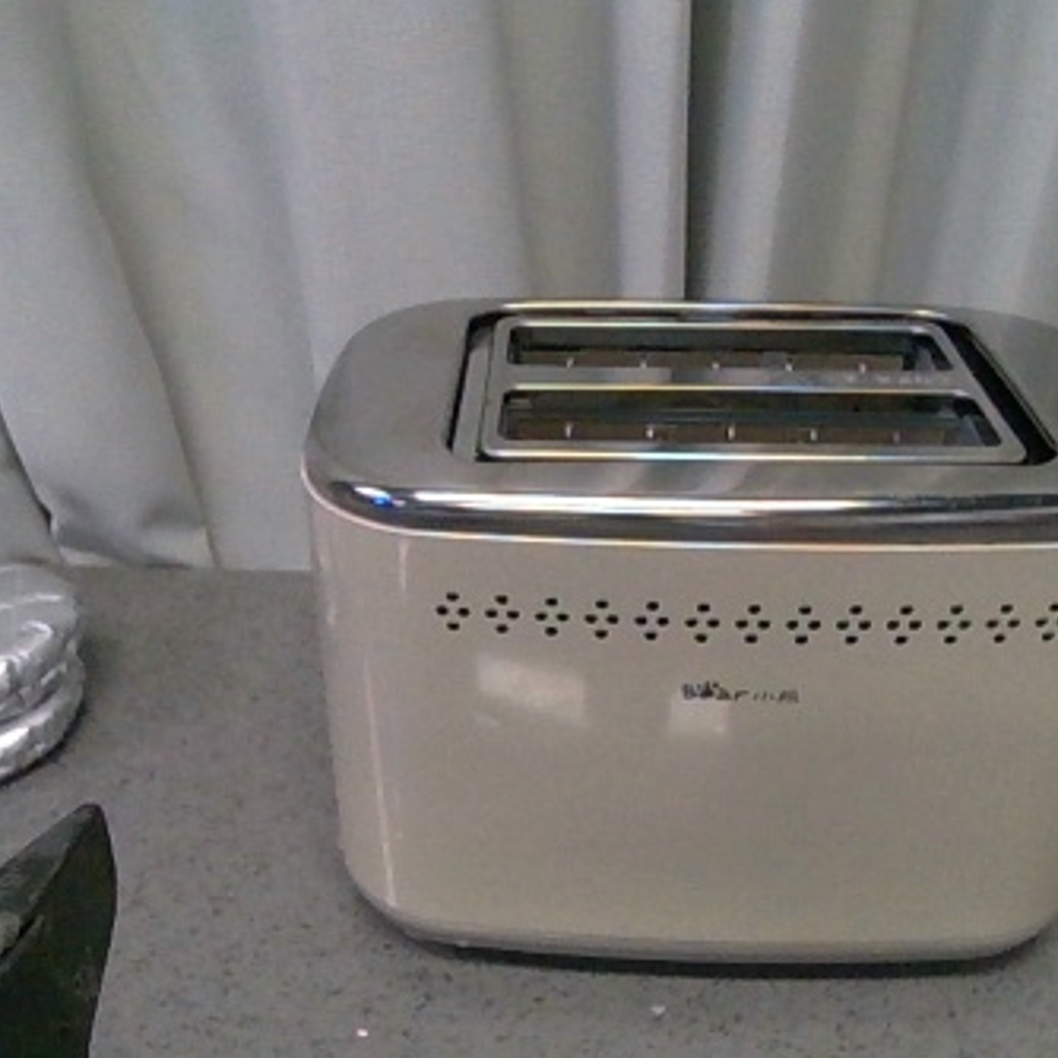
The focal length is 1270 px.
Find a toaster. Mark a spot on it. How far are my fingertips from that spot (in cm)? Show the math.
Where the fingertips would meet: at (603, 839), depth ≈ 10.0 cm
Toaster: at (739, 619), depth ≈ 33.7 cm
Ahead = object depth − fingertip depth = 33.7 − 10.0 = 23.7 cm
Right of the fingertips ≈ 5.5 cm
Down from the fingertips ≈ -0.6 cm
Distance = √(ahead² + right² + down²) = √(23.7² + 5.5² + (-0.6)²) = 24.3 cm
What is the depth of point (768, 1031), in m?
0.40
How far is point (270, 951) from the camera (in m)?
0.42
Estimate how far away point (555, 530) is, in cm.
32.5
